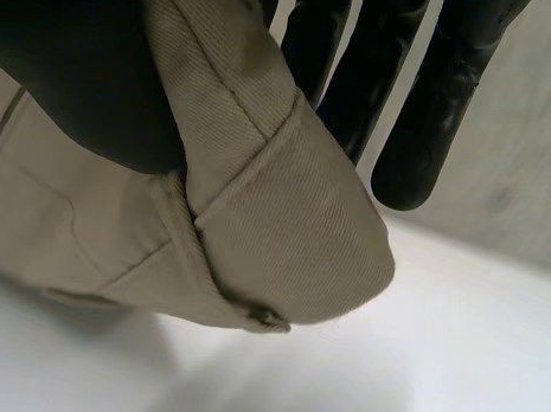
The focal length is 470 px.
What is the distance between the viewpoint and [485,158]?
1.874 feet

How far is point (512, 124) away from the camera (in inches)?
21.82

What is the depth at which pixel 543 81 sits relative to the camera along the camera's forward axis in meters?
0.535

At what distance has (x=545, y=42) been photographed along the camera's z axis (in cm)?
52.8

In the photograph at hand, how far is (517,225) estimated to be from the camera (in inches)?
22.44

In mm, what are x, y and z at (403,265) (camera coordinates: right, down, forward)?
(140, 66, 520)

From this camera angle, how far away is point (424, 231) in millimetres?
610

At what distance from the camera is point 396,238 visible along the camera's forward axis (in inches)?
22.81

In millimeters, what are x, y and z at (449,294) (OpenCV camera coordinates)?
(178, 90, 485)

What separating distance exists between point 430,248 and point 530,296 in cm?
11.6

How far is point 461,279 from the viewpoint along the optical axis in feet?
1.700

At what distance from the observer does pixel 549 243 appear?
56.1 centimetres

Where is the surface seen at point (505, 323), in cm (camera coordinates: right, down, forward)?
(22.0, 11.3, 45.5)
